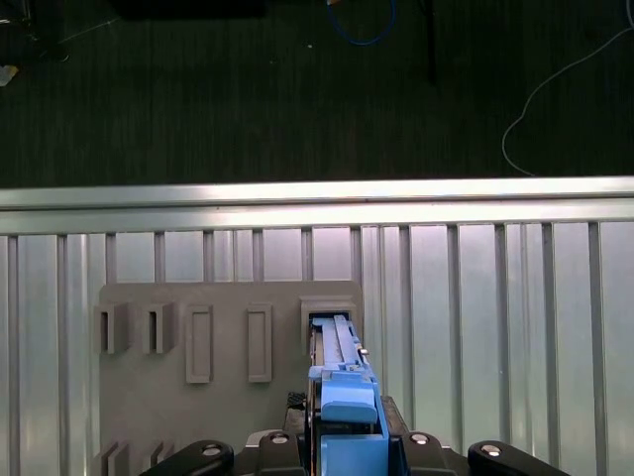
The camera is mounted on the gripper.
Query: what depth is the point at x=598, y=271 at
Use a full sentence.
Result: Along the camera's viewing axis, the point at x=598, y=271 is 0.324 meters out.
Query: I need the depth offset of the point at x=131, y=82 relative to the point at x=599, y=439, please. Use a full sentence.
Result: The camera's distance to the point at x=131, y=82 is greater than its distance to the point at x=599, y=439 by 0.796 meters.
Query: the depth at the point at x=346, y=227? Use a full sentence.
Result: The distance from the camera to the point at x=346, y=227 is 0.320 meters.
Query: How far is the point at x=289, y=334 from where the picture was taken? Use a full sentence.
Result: The distance from the camera to the point at x=289, y=334 is 0.307 meters.
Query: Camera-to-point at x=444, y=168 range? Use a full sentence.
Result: The z-distance from the camera to the point at x=444, y=168 is 1.137 meters.
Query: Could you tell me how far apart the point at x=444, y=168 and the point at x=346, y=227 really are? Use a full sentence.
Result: From the point at x=444, y=168 to the point at x=346, y=227 it is 0.910 meters.
